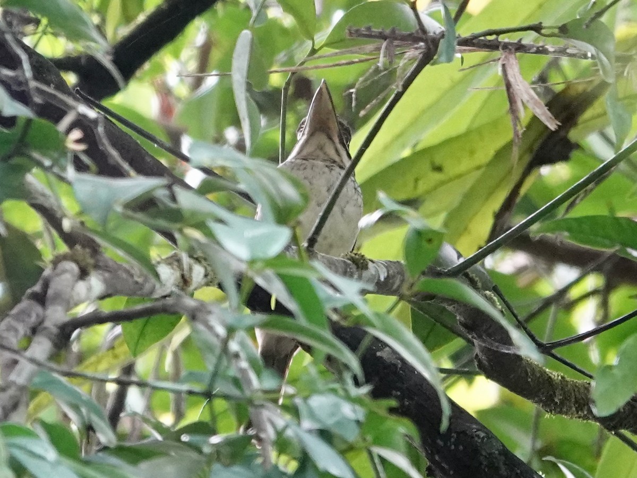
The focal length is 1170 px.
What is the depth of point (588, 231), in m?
0.678
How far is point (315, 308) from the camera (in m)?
0.535
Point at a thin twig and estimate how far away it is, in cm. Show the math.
Pixel: (155, 140)
Edges: (75, 90), (254, 201)
Apparent size = sqrt((254 - 75)**2 + (201 - 90)**2) = 211 px
Actual size ~ 14.5 cm
Distance = focal length * actual size / apparent size = 1170 * 14.5 / 211 = 80.4 cm
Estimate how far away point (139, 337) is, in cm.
76.7
